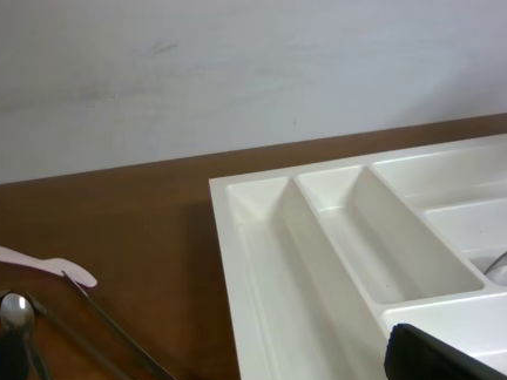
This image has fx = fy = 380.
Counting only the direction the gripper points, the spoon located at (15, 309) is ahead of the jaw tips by 19.8 centimetres.
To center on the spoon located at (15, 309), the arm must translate left.
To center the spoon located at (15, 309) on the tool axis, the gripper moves 17.5 centimetres left and 15.8 centimetres down.
